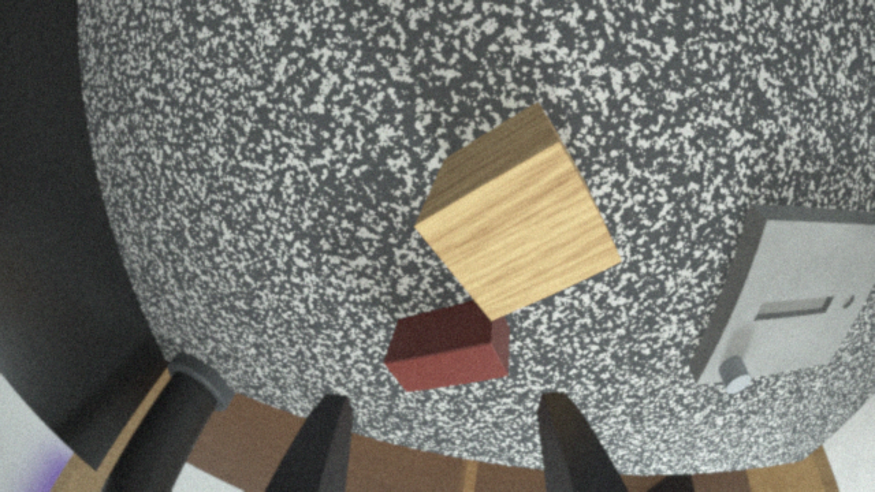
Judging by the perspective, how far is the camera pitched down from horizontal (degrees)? 57
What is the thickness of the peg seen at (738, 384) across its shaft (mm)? 22
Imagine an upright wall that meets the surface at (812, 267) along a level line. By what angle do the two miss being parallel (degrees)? 90
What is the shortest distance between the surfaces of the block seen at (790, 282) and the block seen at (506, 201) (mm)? 111
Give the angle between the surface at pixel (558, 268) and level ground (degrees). 0
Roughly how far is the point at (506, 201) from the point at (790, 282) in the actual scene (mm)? 219
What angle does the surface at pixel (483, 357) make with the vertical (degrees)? 90
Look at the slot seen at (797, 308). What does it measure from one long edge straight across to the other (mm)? 16
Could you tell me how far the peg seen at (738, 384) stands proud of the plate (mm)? 19
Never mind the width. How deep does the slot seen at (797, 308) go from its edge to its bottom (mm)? 7
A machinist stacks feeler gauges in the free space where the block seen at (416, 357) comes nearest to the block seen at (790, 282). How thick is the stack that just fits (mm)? 151
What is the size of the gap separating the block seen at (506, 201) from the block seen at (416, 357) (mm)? 45
